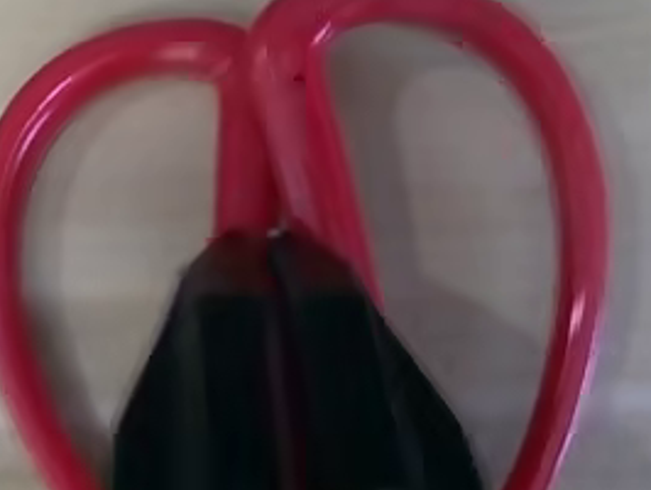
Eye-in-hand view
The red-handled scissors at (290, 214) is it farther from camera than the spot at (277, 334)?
yep
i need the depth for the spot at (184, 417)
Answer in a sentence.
It's about 9.0 centimetres away.
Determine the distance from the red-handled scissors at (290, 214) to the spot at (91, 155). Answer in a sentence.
That's roughly 3.6 centimetres.
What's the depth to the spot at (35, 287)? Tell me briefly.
Close to 14.9 centimetres.
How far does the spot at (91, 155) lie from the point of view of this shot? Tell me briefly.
Approximately 14.4 centimetres.
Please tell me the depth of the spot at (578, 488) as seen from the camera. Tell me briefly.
Approximately 15.3 centimetres.
